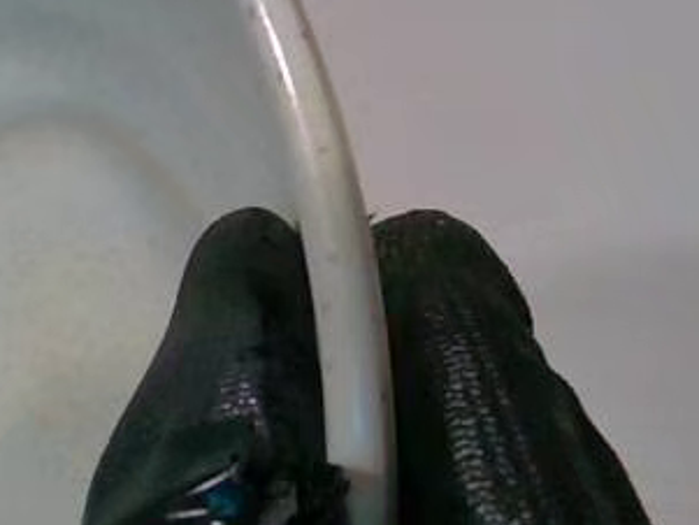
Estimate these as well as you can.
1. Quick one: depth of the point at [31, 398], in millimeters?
Around 131 mm.
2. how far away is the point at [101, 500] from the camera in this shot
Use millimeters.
Around 67 mm.
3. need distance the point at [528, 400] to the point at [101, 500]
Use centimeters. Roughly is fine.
Around 3 cm.
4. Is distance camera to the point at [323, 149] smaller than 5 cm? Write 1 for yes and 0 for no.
0
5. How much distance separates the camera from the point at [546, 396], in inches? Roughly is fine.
Around 3 in.
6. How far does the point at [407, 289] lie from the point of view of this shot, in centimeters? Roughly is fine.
Around 7 cm.
